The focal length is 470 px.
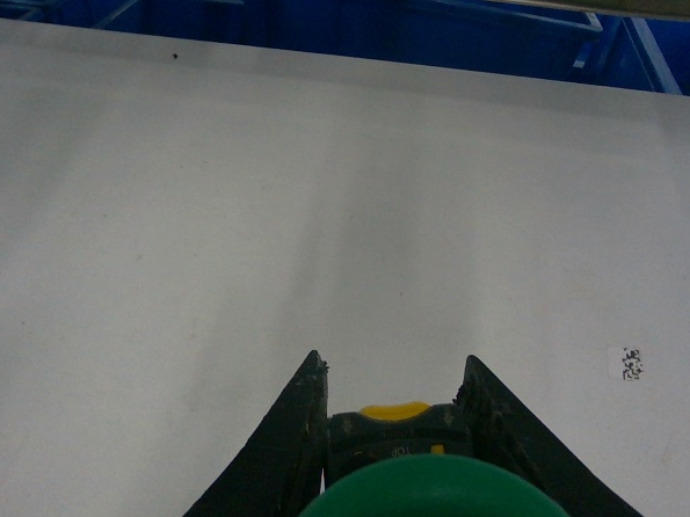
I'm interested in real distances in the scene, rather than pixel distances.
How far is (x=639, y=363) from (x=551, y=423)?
63mm

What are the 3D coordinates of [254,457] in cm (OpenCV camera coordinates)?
(-1.3, 2.9, 6.8)

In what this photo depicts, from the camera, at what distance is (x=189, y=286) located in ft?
0.87

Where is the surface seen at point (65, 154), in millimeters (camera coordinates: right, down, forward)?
(-196, -73, 325)

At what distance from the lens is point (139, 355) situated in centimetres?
24.4

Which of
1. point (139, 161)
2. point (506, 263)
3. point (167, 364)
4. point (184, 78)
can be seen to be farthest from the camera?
point (184, 78)

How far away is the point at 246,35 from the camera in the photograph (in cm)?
69.0

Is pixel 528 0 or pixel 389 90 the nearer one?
pixel 528 0

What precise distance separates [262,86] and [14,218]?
19.5 centimetres

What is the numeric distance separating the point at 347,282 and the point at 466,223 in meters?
0.09

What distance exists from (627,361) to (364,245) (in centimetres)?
15.8

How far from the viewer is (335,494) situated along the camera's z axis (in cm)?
6.1

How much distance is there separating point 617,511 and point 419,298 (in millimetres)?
204

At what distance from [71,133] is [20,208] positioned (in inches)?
2.76

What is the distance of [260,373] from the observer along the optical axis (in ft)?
0.78

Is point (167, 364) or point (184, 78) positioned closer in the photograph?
point (167, 364)

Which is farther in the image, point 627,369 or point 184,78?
point 184,78

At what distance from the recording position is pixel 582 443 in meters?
0.22

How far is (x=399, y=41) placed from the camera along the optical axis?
2.078ft

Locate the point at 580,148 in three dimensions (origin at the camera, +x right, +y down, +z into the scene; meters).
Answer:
(0.171, -0.080, 0.333)

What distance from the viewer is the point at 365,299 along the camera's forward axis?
0.26 metres

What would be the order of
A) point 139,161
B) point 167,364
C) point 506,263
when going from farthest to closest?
point 139,161 > point 506,263 > point 167,364

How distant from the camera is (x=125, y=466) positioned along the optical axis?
0.21 meters
